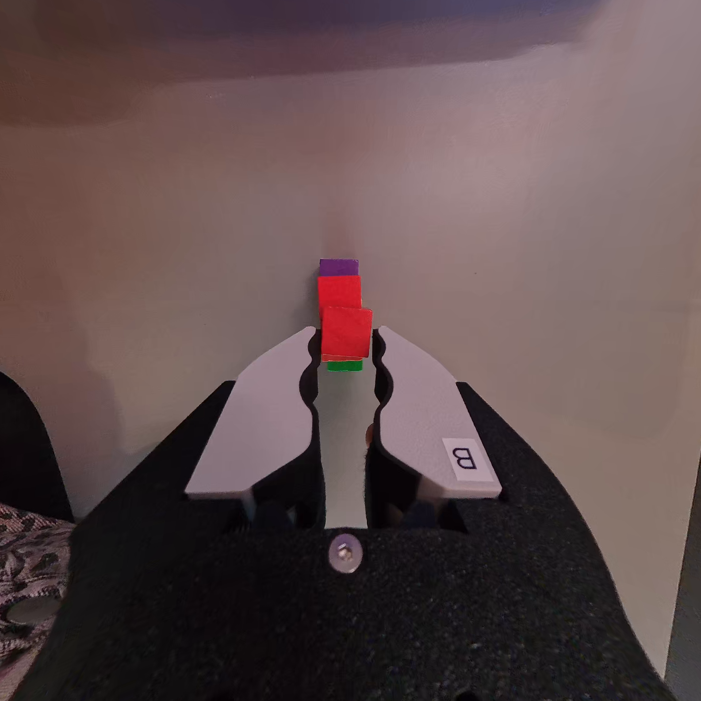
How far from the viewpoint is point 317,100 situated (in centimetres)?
15.7

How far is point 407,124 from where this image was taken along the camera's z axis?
6.31 inches

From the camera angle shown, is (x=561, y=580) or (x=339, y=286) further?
(x=339, y=286)

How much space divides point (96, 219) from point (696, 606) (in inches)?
19.65

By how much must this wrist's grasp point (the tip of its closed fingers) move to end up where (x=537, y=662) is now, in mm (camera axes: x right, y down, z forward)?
(27, 50, -105)

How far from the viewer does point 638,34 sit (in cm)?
15.4

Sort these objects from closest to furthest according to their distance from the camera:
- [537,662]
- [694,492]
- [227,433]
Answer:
[537,662] < [227,433] < [694,492]

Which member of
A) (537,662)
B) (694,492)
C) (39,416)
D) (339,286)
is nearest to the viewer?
(537,662)

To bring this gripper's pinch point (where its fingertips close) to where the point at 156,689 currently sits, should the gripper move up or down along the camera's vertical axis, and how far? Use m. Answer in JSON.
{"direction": "down", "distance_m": 0.051}

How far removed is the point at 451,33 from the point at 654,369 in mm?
231

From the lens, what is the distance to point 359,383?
18.9 cm

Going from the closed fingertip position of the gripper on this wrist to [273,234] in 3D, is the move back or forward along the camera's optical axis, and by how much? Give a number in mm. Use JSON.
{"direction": "forward", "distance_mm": 26}

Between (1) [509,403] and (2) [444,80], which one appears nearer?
(2) [444,80]

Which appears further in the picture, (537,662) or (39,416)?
(39,416)

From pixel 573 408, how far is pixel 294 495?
203 millimetres

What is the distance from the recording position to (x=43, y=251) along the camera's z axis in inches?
6.63

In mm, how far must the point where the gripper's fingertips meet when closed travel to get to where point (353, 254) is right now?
56

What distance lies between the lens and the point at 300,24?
0.491 ft

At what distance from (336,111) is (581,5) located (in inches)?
5.33

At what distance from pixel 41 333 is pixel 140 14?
18.0 cm

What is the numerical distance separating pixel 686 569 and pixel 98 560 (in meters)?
0.366

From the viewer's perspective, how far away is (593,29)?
15.3 cm

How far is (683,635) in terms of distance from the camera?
23.5 cm

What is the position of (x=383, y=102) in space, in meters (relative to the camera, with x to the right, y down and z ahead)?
(0.018, -0.133, 0.158)

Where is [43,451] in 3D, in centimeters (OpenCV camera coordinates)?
(-19.5, 6.4, 18.6)

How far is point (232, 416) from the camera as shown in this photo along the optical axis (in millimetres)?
81

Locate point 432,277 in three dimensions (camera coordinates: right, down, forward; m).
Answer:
(0.049, -0.044, 0.177)
